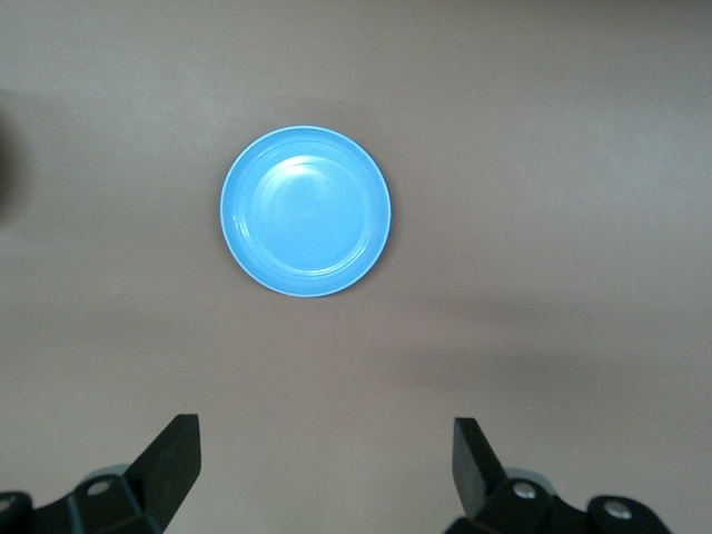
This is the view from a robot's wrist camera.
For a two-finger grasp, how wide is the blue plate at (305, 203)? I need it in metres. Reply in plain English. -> In reality, the blue plate at (305, 203) is 0.199 m wide.
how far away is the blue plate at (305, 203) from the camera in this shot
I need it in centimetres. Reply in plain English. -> Relative to the camera, the blue plate at (305, 203) sits at a depth of 51.8 cm.
